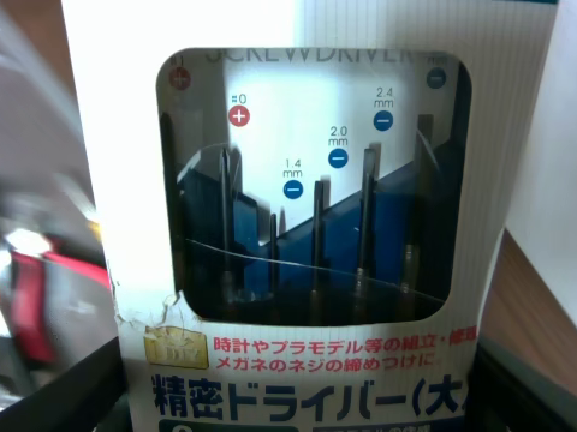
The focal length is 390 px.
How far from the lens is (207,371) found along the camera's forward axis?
0.07m

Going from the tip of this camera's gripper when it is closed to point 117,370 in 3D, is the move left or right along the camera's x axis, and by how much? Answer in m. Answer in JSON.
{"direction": "left", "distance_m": 0.034}

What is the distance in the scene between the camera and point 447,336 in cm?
7.2

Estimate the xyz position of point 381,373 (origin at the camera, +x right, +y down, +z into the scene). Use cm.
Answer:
(1.8, 3.0, 7.4)

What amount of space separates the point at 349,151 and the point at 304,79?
1.5cm

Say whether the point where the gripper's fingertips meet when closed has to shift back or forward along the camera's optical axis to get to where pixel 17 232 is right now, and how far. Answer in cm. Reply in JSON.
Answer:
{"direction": "forward", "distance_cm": 18.9}

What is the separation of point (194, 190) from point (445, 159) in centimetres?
4.4

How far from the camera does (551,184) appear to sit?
29.6 centimetres

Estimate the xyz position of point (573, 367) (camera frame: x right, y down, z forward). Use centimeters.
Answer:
(28.8, 15.3, 38.4)

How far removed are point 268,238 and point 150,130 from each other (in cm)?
2.8

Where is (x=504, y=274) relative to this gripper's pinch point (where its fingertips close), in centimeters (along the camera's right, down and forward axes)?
(20.7, 2.2, 27.6)

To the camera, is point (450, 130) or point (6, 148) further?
point (6, 148)

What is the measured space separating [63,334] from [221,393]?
266 millimetres

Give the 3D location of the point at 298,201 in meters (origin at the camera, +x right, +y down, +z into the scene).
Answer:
(0.002, -0.003, 0.073)

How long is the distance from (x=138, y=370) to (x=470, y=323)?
6.3cm

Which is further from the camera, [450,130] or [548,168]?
[548,168]

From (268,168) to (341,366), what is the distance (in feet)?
0.13

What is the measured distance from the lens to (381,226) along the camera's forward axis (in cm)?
7.2

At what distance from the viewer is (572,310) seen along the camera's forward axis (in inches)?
14.77

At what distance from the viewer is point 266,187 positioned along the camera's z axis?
7.3 centimetres

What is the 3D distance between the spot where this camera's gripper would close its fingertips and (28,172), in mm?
280

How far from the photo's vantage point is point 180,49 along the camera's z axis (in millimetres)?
58

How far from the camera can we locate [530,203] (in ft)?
1.07

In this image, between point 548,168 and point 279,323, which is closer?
point 279,323

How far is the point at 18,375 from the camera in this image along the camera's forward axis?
0.28 m
